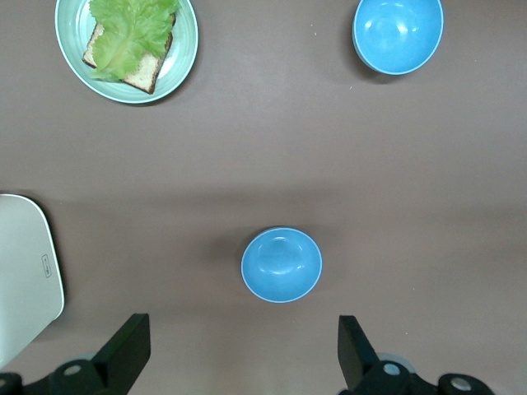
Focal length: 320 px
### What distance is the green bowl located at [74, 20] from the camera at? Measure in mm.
463 mm

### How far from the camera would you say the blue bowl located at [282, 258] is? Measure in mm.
571 mm

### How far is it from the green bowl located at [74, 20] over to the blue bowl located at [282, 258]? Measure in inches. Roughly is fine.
19 in

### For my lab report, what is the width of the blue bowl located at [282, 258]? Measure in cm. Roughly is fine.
13 cm

